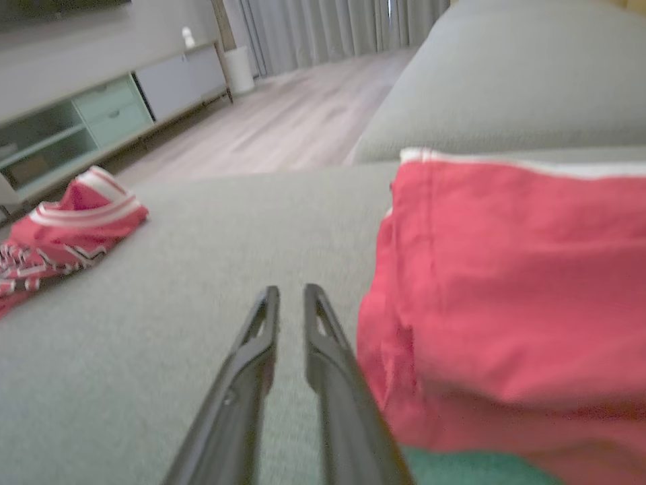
Along the camera's viewing axis, the red cloth at (529, 283) is five inches out.
Along the camera's viewing axis, the jersey at (31, 256) is eleven inches out.
Subtracting the depth of the point at (515, 221) from that of the low cabinet at (58, 128) gives sixty-seven inches.
